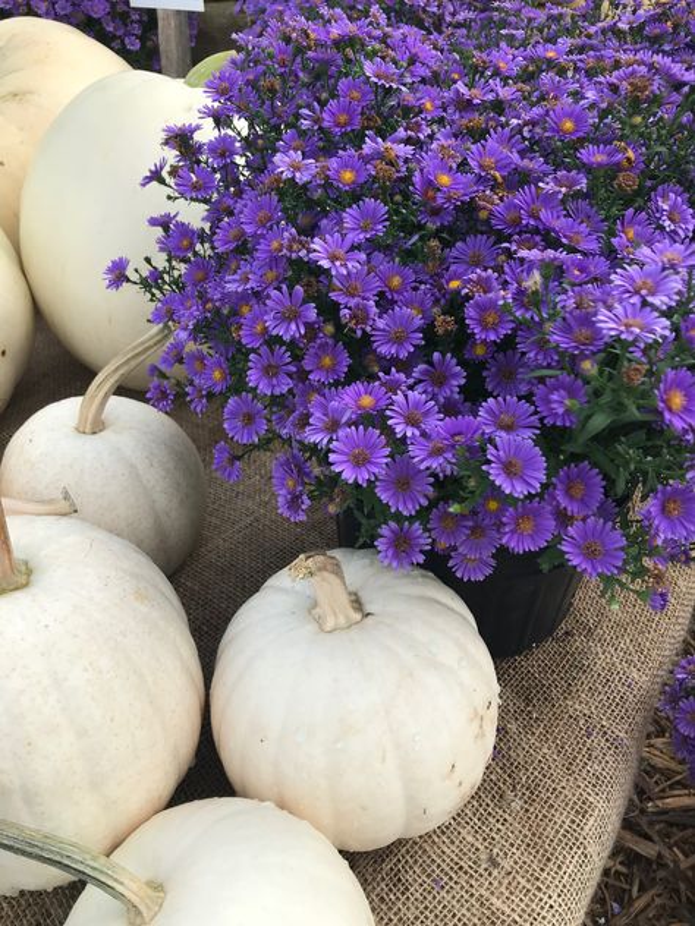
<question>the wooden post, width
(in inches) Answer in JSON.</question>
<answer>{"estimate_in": 1.3}</answer>
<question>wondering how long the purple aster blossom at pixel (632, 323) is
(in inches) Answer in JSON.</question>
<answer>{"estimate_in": 1.7}</answer>
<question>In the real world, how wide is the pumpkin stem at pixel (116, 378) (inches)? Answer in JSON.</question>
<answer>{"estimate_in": 0.7}</answer>
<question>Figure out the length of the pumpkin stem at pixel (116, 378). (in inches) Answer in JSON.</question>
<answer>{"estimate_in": 4.1}</answer>
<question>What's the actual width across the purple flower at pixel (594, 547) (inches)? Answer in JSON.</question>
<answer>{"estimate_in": 1.5}</answer>
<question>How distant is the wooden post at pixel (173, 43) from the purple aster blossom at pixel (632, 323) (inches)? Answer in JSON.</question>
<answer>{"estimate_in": 37.4}</answer>
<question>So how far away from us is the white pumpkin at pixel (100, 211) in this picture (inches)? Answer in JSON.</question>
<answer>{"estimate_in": 47.0}</answer>
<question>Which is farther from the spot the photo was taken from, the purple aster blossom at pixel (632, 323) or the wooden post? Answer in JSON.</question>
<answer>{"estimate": "wooden post"}</answer>
